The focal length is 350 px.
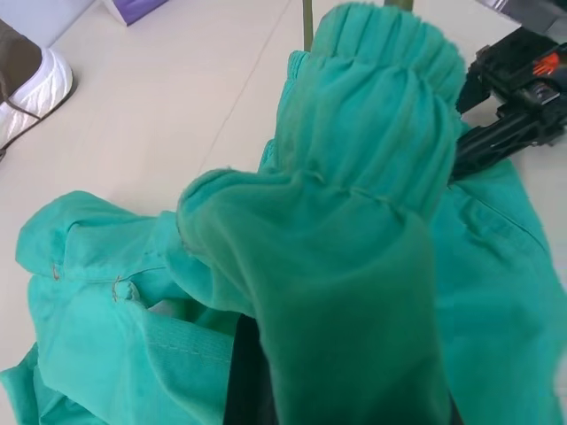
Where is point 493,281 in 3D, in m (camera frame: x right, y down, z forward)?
(0.091, 0.030, 0.152)

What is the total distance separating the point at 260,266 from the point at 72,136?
0.408 metres

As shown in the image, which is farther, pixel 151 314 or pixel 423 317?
pixel 151 314

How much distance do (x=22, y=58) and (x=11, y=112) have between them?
0.203 feet

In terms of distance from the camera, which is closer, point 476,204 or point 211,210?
point 211,210

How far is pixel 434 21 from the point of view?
0.330 m

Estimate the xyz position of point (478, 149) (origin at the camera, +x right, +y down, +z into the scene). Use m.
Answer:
(0.108, -0.036, 0.193)

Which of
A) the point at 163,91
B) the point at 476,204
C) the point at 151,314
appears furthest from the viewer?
the point at 163,91

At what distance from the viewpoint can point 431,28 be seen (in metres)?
0.086

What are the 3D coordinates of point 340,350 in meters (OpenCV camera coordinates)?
(0.011, 0.026, 0.066)

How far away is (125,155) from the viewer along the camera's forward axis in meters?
0.347

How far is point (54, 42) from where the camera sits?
0.549 meters

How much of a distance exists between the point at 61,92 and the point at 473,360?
49.9cm

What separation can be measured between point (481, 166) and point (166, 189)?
241 mm

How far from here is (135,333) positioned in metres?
0.137

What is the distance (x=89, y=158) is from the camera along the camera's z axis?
0.362m

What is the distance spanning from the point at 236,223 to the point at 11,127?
460 mm

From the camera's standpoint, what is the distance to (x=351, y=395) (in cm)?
6.2

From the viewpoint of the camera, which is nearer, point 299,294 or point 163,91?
point 299,294

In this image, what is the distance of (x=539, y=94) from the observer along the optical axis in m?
0.193

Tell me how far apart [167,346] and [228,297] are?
5.2 centimetres

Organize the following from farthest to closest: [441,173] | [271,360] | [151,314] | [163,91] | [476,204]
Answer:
[163,91] > [476,204] > [151,314] > [441,173] > [271,360]

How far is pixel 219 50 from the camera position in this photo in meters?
0.409
